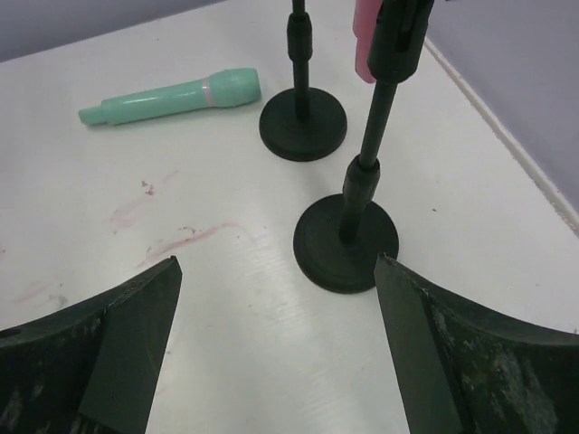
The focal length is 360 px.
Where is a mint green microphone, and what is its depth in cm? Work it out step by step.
Position in the image: (232, 88)
Edges: (79, 111), (259, 83)
Size in pixels = √((259 - 79)² + (111 - 83)²) = 182 px
True size ≈ 23.4 cm
Depth = focal length × true size / size in pixels = 360 × 23.4 / 182 = 46.3 cm
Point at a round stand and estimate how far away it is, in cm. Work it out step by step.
Position in the image: (310, 139)
Edges: (260, 124), (346, 124)
Size in pixels = 346 - 260 = 86 px
True size ≈ 10.6 cm
Depth = focal length × true size / size in pixels = 360 × 10.6 / 86 = 44.4 cm
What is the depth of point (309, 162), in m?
0.43
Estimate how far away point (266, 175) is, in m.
0.42
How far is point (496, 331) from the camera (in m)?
0.07
